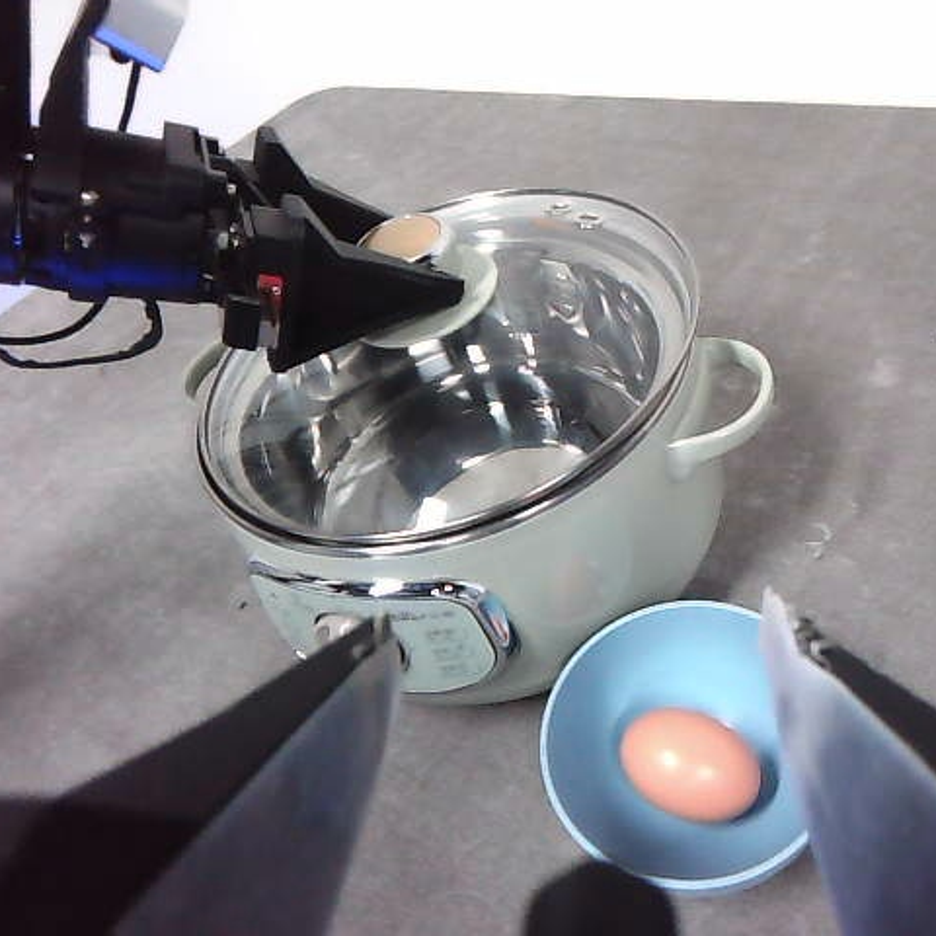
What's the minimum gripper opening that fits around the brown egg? 4.2 cm
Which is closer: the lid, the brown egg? The brown egg
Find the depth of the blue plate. 37.9 cm
